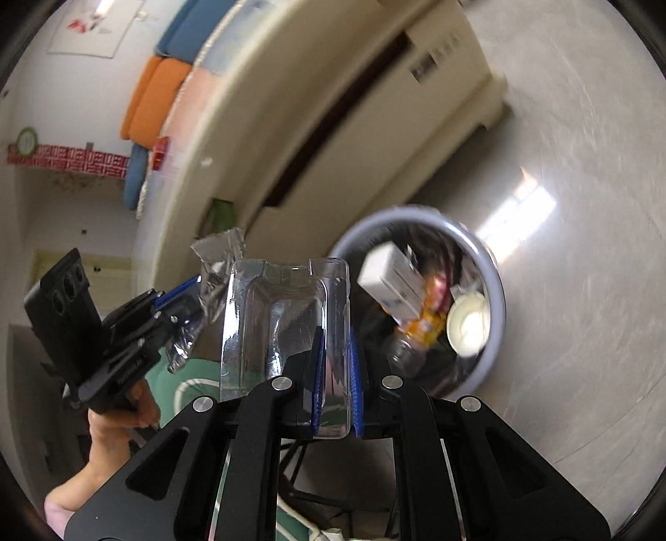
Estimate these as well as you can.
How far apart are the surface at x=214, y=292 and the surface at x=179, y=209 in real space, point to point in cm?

~16.3 cm

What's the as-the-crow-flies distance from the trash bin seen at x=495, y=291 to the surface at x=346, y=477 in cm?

~71.3 cm

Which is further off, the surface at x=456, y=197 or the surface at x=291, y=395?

the surface at x=456, y=197

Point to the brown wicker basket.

I'd need a view that shows the brown wicker basket, and this one doesn't.

